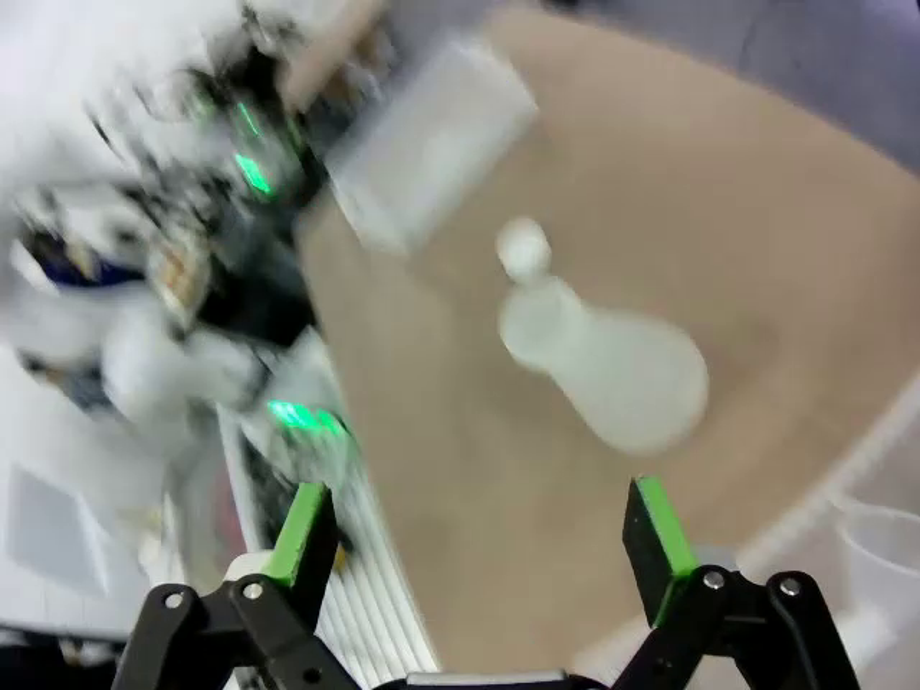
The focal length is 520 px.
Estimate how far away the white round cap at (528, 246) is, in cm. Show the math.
Physical size ≈ 5.4 cm
Edge pixels: (500, 261), (545, 238)
Size in pixels = √((545 - 500)² + (261 - 238)²) = 51 px
Distance from the camera = focal length · physical size / size in pixels = 520 · 5.4 / 51 = 55.1 cm
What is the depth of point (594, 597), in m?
0.367
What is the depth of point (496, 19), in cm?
73.4
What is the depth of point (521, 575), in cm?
41.4
